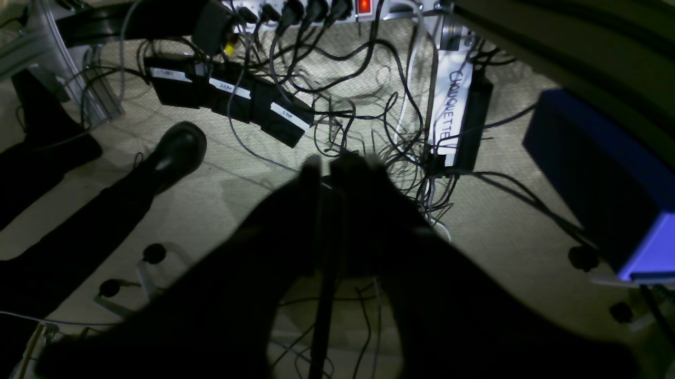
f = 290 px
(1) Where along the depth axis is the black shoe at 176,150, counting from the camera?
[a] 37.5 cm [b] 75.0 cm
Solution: b
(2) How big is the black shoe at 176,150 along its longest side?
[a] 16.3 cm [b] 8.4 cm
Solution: a
